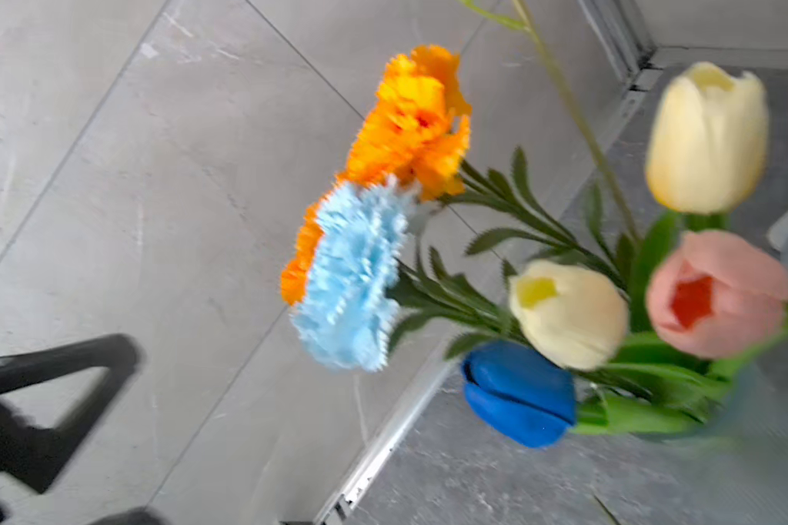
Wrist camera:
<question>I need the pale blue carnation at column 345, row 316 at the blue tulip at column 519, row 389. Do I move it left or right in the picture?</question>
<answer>right</answer>
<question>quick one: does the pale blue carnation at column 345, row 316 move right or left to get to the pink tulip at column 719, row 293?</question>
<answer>right</answer>
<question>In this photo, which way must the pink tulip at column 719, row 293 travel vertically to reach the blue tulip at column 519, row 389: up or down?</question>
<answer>down</answer>
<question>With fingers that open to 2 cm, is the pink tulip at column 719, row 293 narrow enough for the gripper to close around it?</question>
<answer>no</answer>
